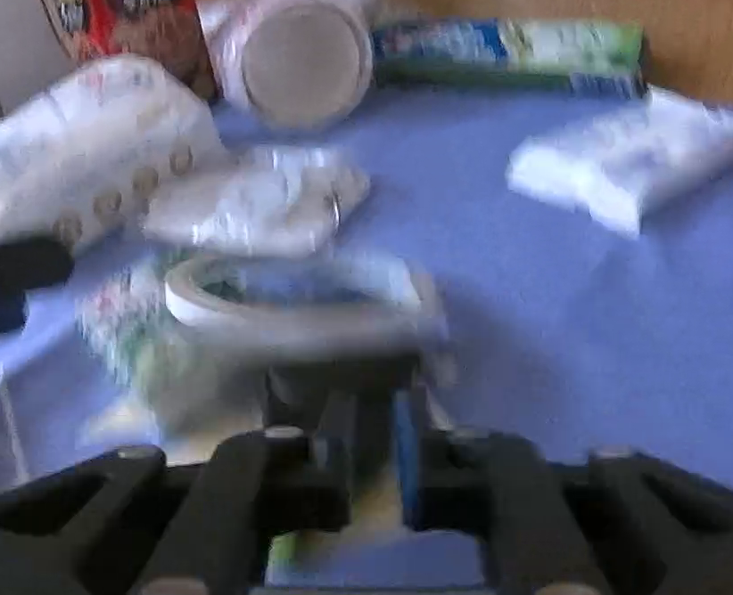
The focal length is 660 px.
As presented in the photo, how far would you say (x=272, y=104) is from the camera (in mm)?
387

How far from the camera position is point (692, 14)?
358 millimetres

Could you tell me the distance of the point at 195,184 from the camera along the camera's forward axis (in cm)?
33.4

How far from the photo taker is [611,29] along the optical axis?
356 mm

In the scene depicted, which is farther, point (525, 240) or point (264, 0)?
point (264, 0)

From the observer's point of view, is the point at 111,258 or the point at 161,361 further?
the point at 111,258

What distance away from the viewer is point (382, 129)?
1.225 feet

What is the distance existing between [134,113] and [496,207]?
0.654 ft

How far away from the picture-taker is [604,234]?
248mm

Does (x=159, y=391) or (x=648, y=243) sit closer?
(x=159, y=391)

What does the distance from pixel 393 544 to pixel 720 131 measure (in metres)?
0.24

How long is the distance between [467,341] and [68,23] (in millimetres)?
402

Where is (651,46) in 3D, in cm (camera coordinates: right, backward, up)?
(18.7, -38.4, 16.1)

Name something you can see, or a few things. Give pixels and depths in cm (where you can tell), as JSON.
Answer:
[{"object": "counter", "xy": [568, 299], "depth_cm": 22.2}, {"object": "lid", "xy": [300, 313]}]

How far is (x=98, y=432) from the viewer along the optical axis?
0.701 feet

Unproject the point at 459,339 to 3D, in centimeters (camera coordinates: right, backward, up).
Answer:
(3.1, -21.8, -1.4)

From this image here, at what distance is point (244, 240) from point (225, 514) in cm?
22.4

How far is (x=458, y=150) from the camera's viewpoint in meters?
0.33
